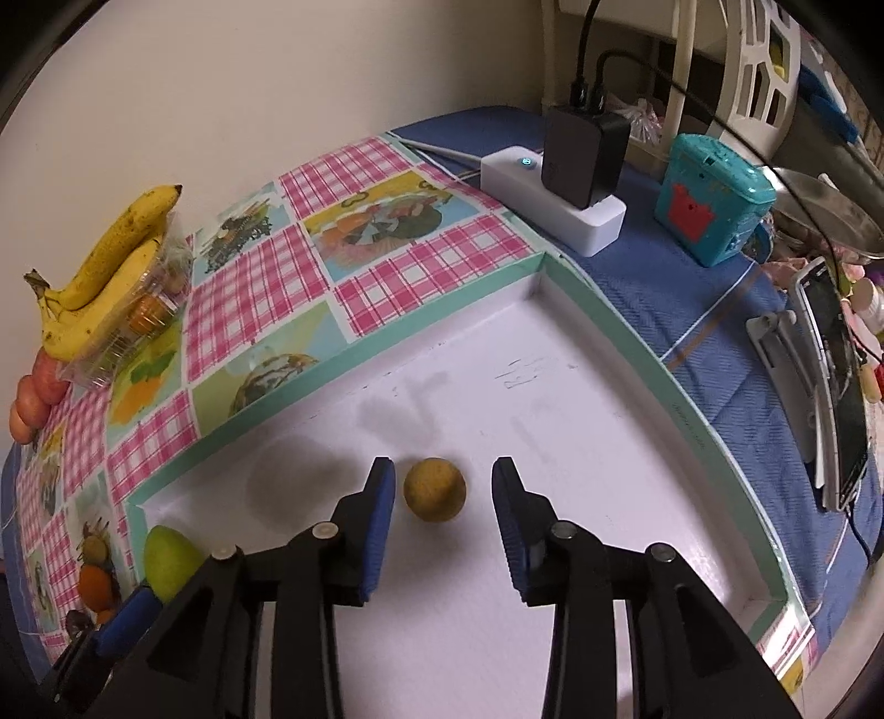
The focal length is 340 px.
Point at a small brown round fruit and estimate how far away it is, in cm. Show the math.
Position in the image: (434, 490)
Edge pixels: (403, 490), (466, 490)
Span in the image = 466 - 403 = 63 px
Real span ≈ 2.6 cm
Depth = focal length * real span / span in the image = 340 * 2.6 / 63 = 14.0 cm
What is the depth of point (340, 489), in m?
0.154
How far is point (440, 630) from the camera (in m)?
0.119
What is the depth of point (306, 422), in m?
0.171
